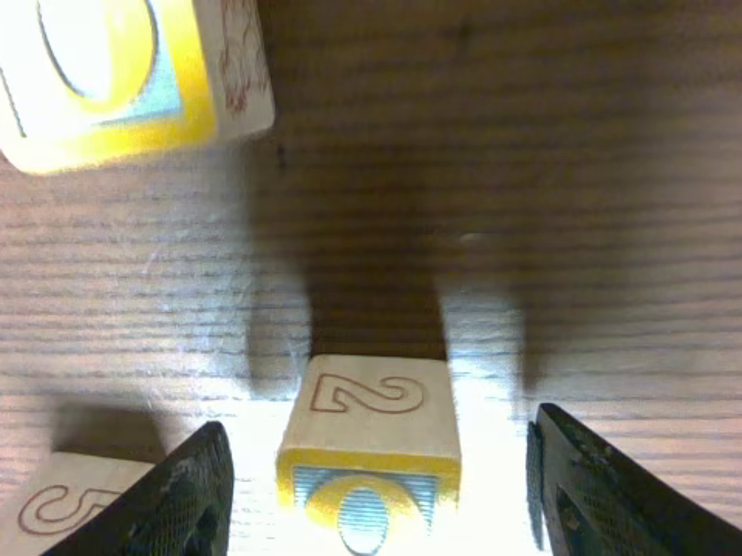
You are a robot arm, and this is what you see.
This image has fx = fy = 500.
To move the view from the pale block at pixel (76, 484) over to the yellow-faced cube at pixel (368, 454), should the frame pan left or right?
Answer: right
Should a person facing the camera turn right to look at the pale block at pixel (76, 484)?
Answer: yes
